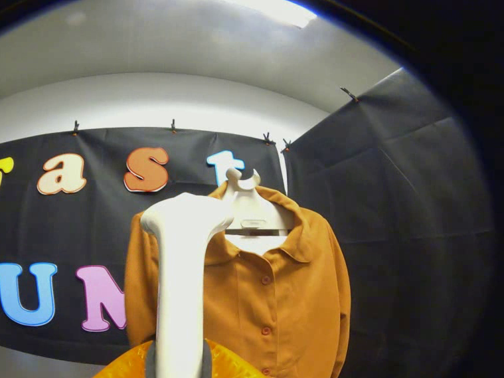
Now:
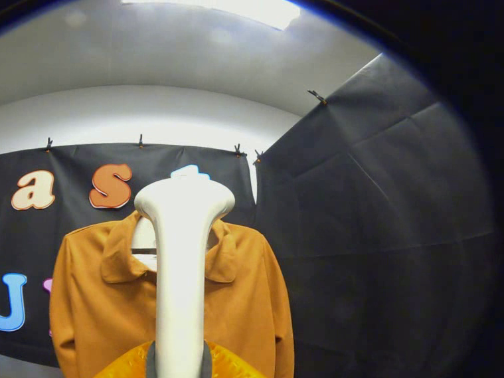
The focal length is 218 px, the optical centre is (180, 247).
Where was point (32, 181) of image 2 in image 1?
[60, 165]
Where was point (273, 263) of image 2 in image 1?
[336, 245]
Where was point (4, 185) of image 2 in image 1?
[28, 169]
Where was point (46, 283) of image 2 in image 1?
[80, 272]
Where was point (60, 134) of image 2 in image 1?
[86, 118]
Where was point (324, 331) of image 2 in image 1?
[358, 314]
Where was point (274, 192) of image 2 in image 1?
[306, 180]
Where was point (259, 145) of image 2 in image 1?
[288, 135]
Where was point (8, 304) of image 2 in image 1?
[36, 297]
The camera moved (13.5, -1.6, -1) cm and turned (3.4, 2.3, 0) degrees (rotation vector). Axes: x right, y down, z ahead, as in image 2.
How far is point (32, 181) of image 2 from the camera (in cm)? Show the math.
Same point in image 1: (60, 165)
Lens distortion: too large to triangulate
Depth by eye ≈ 83.7 cm
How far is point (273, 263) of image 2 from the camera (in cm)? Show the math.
Same point in image 1: (336, 245)
Lens distortion: too large to triangulate
Depth by eye ≈ 40.5 cm
